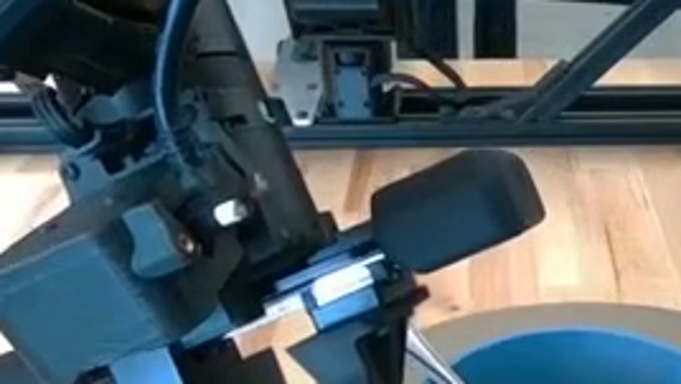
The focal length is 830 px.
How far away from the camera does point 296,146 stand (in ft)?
2.22

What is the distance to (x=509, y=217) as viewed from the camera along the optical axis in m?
0.23

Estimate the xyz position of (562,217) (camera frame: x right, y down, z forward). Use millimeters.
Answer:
(155, 17, 562)

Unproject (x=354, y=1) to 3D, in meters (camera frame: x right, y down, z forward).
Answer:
(0.013, -0.132, 0.605)

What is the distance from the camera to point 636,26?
0.60 meters

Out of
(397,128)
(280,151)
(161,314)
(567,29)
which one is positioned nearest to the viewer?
(161,314)

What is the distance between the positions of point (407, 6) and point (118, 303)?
0.50m

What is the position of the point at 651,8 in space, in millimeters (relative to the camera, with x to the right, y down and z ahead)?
(230, -138, 595)

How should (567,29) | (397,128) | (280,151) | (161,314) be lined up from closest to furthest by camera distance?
1. (161,314)
2. (280,151)
3. (397,128)
4. (567,29)

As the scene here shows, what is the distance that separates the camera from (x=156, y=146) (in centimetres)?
25.1

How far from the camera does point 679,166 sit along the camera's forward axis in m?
0.61

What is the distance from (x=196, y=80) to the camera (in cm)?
26.1

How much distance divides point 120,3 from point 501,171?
0.345 ft

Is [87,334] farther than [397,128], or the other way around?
[397,128]

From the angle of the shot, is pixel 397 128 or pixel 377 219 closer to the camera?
pixel 377 219

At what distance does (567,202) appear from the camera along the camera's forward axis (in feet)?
1.90

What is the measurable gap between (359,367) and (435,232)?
52 mm

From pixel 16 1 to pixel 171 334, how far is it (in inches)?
3.11

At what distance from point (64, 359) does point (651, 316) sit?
0.35 m

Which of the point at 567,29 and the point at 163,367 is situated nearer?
the point at 163,367

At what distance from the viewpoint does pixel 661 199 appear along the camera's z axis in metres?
0.57

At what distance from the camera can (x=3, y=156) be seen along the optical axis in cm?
70.9

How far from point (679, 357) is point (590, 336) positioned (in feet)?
0.13
